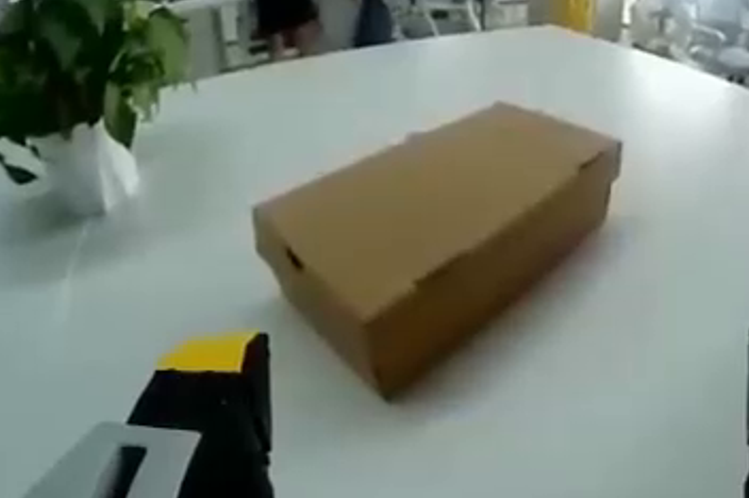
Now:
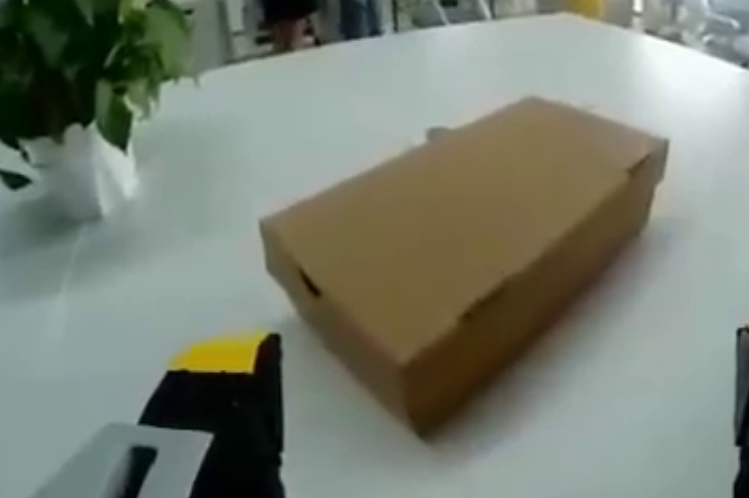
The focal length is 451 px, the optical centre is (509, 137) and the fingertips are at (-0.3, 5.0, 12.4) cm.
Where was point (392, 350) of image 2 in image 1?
[357, 307]
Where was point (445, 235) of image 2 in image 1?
[411, 218]
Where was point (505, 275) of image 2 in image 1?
[457, 252]
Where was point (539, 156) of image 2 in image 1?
[502, 154]
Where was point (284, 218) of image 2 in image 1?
[274, 204]
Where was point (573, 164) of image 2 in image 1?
[532, 161]
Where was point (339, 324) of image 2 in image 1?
[315, 291]
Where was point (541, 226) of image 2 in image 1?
[496, 212]
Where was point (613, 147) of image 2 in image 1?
[571, 147]
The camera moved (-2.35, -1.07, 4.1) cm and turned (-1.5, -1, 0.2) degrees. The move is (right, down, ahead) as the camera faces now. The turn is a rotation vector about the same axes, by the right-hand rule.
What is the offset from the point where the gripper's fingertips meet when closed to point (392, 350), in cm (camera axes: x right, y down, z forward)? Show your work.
Match in image 1: (357, 307)
Lens distortion: large, but it has little effect on this depth
Corrected for the turn = (357, 307) rotated by (1.5, 1, -0.2) degrees = (368, 293)
Parallax in y = 293 - 350 = -57 px
Pixels from centre = 293 - 137 = 156 px
Depth = (focal length * move down - pixels from centre * move ahead) / parallax = (451 * (-1.07) - 156 * 4.1) / (-57) = (-482.57 - 639.6) / (-57) = -1122.17 / (-57) = 19.7 cm
Right of the camera: about -5.7 cm
Down from the camera: about 10.4 cm
Offset = (right, down, depth) - fingertips = (-5.7, 10.4, 19.7) - (-0.3, 5.0, 12.4) = (-5.4, 5.4, 7.3) cm
Between the fingers? no
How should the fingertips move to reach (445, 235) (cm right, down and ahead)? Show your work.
Match in image 1: (411, 218)
Lens distortion: small
Corrected for the turn = (411, 218) rotated by (1.5, 1, -0.2) degrees = (420, 206)
Parallax in y = 206 - 235 = -29 px
Pixels from centre = 206 - 137 = 69 px
Depth = (focal length * move down - pixels from centre * move ahead) / parallax = (451 * (-1.07) - 69 * 4.1) / (-29) = (-482.57 - 282.9) / (-29) = -765.47 / (-29) = 26.4 cm
Right of the camera: about -3.8 cm
Down from the camera: about 5.9 cm
Offset = (right, down, depth) - fingertips = (-3.8, 5.9, 26.4) - (-0.3, 5.0, 12.4) = (-3.5, 0.9, 14.0) cm
Between the fingers? no
